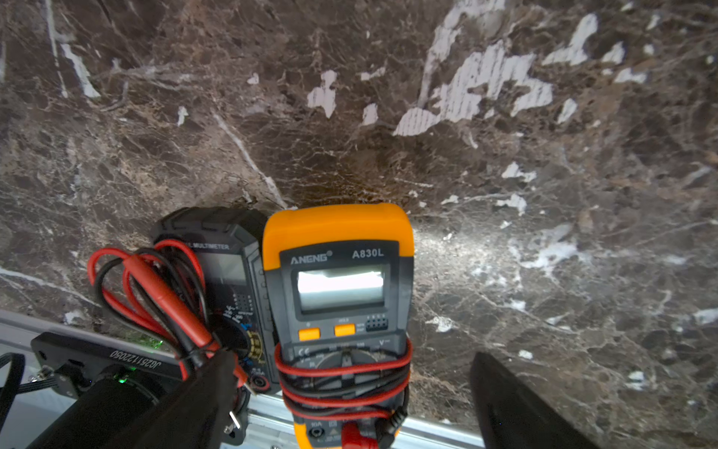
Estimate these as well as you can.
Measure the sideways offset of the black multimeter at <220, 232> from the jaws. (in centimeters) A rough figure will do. Left 6 cm
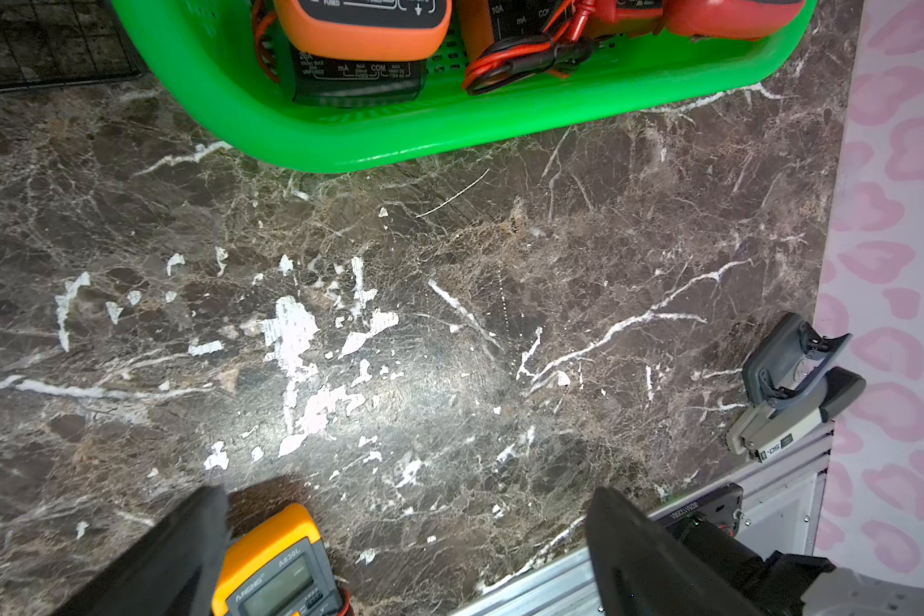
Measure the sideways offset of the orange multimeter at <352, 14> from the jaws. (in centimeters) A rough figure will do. Left 2 cm
